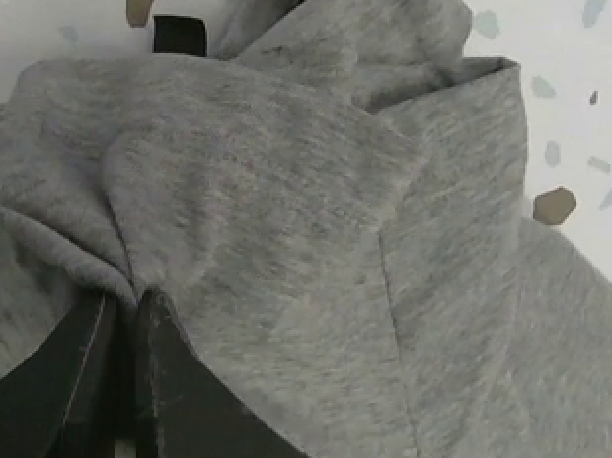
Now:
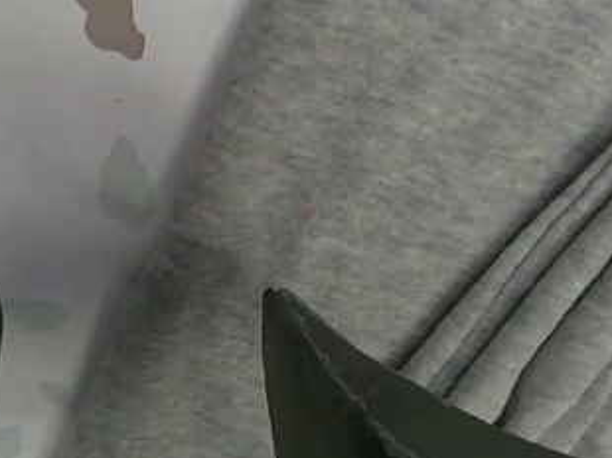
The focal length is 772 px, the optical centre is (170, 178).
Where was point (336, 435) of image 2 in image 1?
on the gripper
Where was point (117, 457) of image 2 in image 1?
out of view
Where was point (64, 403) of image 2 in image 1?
out of view
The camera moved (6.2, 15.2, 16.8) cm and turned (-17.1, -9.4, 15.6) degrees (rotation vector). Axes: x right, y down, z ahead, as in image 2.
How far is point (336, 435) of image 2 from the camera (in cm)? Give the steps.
Match in image 1: it moves with the camera, so can't triangulate
Depth by eye: about 8.8 cm
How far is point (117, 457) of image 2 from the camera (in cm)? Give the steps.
Match in image 1: out of view, so can't triangulate
Depth by eye: about 16.8 cm
